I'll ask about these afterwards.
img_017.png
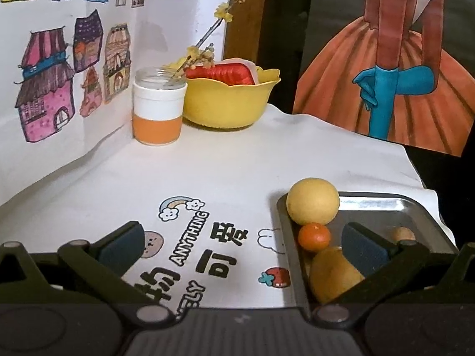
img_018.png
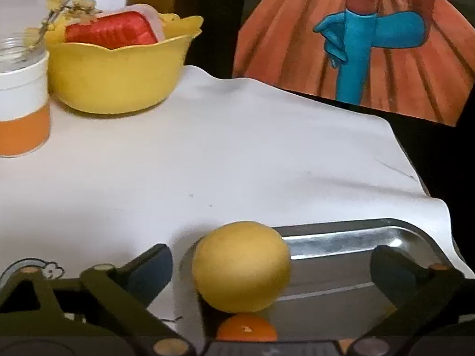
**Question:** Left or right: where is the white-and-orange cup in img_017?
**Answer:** Left.

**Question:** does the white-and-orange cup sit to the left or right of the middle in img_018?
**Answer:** Left.

